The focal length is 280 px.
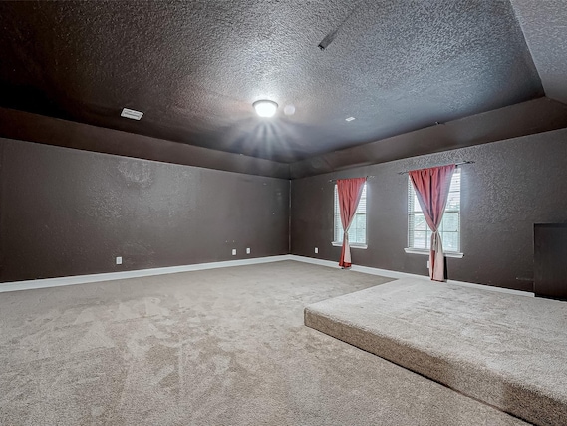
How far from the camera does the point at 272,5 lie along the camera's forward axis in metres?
1.94

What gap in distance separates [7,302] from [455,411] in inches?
191

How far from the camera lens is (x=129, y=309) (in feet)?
10.6

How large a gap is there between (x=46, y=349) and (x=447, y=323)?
348 centimetres

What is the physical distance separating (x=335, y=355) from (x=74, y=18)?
329 centimetres

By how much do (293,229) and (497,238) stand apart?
4.53m

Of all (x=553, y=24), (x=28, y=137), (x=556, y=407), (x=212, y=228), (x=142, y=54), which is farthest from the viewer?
(x=212, y=228)

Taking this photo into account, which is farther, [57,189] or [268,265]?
[268,265]

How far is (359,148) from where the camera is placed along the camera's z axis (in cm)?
554

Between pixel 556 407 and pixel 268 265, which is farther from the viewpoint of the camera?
pixel 268 265

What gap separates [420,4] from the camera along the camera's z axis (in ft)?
6.44

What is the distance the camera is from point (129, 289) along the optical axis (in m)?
4.15

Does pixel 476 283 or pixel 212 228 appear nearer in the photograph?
pixel 476 283

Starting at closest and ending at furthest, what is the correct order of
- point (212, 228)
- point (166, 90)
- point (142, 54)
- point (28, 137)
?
1. point (142, 54)
2. point (166, 90)
3. point (28, 137)
4. point (212, 228)

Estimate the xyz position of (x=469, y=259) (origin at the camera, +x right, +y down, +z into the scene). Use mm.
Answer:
(2914, 737, 4474)

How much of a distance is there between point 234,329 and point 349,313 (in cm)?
114

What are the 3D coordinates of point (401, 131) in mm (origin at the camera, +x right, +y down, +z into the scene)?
(1931, -1348, 4655)

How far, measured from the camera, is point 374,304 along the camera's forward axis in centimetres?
300

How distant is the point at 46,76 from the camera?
278cm

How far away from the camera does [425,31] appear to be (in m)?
2.25

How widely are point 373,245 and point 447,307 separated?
9.11 ft

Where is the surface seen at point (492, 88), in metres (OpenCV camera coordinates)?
(2.30, -1.38, 3.16)

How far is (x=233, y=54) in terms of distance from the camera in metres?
2.50
